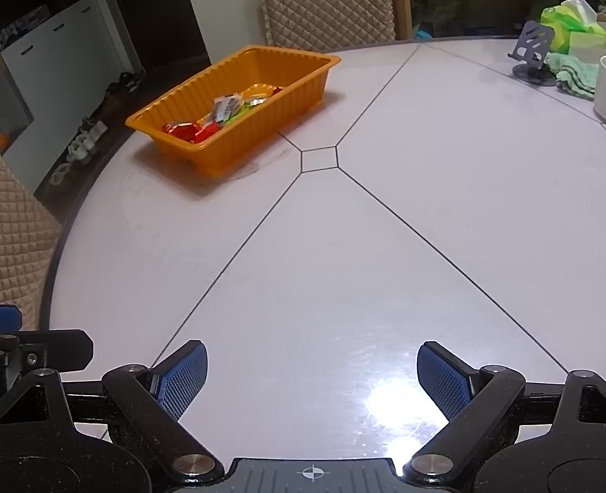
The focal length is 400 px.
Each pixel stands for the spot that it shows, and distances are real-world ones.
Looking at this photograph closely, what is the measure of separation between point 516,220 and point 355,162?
204mm

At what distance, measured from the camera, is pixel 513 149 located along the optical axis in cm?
45.0

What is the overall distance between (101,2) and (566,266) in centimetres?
342.3

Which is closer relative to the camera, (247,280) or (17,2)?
(247,280)

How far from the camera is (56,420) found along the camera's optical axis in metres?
0.062

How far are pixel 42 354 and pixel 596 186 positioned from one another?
528 mm

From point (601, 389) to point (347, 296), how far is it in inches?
11.47

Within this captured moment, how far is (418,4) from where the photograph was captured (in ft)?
4.220

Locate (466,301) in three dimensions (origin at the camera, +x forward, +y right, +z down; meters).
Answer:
(0.330, 0.141, 0.047)

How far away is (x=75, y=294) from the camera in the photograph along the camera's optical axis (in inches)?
16.99

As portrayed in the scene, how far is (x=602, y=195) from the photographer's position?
0.372 metres

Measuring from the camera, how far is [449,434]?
64 mm

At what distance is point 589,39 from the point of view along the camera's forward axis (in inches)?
20.62

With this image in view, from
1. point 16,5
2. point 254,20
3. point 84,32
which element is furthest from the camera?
point 84,32

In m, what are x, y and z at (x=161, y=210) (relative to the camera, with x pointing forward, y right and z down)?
(0.501, -0.182, -0.047)

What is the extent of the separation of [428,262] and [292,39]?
3.738ft

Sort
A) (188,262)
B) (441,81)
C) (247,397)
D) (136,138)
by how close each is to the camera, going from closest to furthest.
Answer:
(247,397) < (188,262) < (441,81) < (136,138)

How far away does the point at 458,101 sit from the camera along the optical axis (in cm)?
54.3

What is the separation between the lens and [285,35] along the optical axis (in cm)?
123.4

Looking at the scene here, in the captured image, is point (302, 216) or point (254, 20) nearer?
point (302, 216)

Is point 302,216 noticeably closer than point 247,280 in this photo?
No

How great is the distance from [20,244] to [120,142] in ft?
1.809

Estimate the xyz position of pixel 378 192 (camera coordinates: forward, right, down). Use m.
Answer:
(0.441, 0.083, -0.059)
